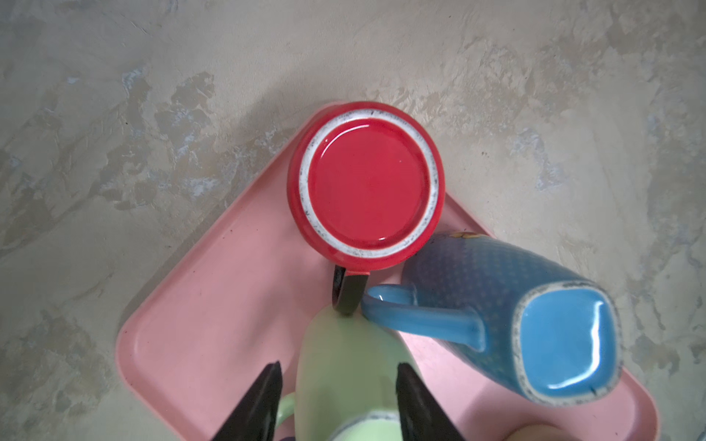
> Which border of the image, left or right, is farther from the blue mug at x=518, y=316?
left
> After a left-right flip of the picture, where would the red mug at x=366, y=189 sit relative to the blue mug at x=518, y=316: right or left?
right
